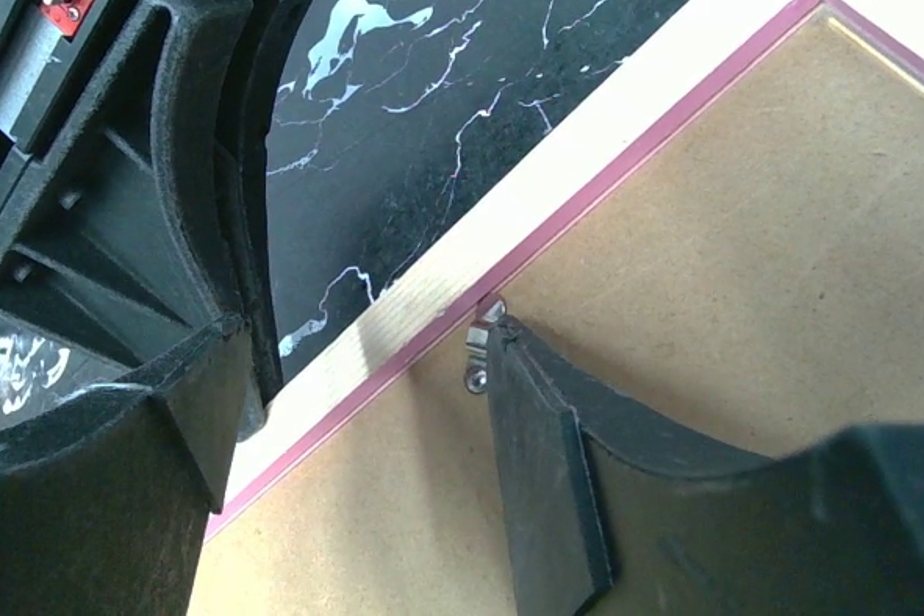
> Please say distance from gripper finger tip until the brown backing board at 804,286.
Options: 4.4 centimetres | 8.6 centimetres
8.6 centimetres
